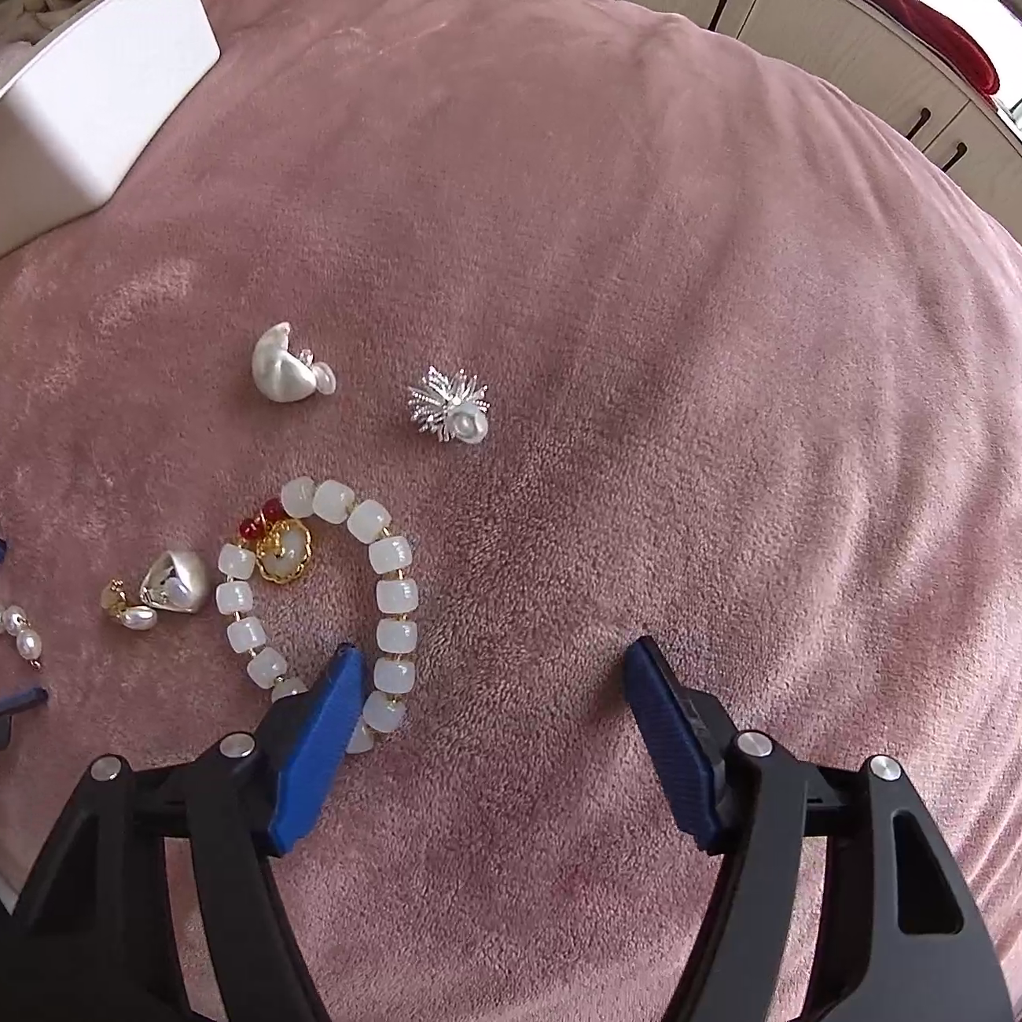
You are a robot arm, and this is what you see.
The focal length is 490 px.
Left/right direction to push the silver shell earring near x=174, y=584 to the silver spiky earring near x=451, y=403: right.
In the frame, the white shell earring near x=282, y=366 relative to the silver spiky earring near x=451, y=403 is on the left.
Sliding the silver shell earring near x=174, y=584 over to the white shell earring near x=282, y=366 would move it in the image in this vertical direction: up.
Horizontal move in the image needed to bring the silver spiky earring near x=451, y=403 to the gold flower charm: left.
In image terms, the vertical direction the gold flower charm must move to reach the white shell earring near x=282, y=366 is up.
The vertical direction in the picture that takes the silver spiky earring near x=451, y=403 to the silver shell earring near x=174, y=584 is down.
